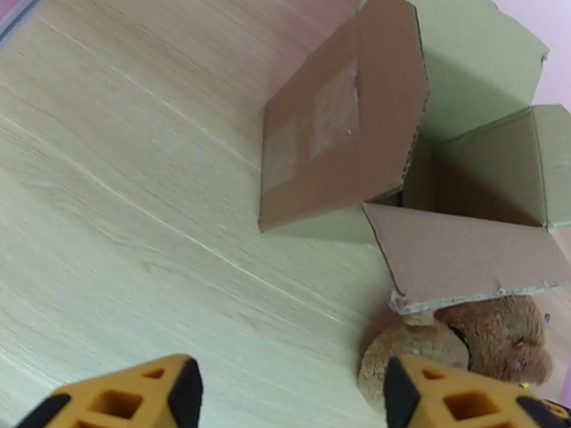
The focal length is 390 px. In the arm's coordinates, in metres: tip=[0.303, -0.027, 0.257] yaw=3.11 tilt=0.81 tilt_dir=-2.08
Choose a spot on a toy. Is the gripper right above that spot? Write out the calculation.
Toy: pixel (491, 338)
Spot straight below the gripper: (162, 298)
Error right in the image ≈ 0.312 m
Error up in the image ≈ -0.055 m
Image right, in the arm's axes = (cos(yaw), sin(yaw)) = (cos(3.11), sin(3.11)) = (-1.000, 0.032)
Image up, in the arm's axes = (-sin(yaw), cos(yaw)) = (-0.032, -1.000)
Move = error right × image right + error up × image up = 0.312 × (-1.000, 0.032) + (-0.055) × (-0.032, -1.000) = (-0.310, 0.065) m
Goal = tip + move = (0.303, -0.027) + (-0.310, 0.065) = (-0.007, 0.038) m
Length of the move = √((-0.310)² + 0.065²) = 0.317 m
Lined up (within 0.02 m)? 0.317 ≥ 0.02, so no
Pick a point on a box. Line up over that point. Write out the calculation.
Box: pixel (407, 143)
Spot straight below the gripper: (162, 298)
Error right in the image ≈ 0.081 m
Error up in the image ≈ 0.088 m
Image right, in the arm's axes = (cos(yaw), sin(yaw)) = (cos(3.11), sin(3.11)) = (-1.000, 0.032)
Image up, in the arm's axes = (-sin(yaw), cos(yaw)) = (-0.032, -1.000)
Move = error right × image right + error up × image up = 0.081 × (-1.000, 0.032) + 0.088 × (-0.032, -1.000) = (-0.084, -0.085) m
Goal = tip + move = (0.303, -0.027) + (-0.084, -0.085) = (0.219, -0.112) m
Length of the move = √((-0.084)² + (-0.085)²) = 0.120 m
Lined up before the move (within 0.02 m)? 0.120 ≥ 0.02, so no
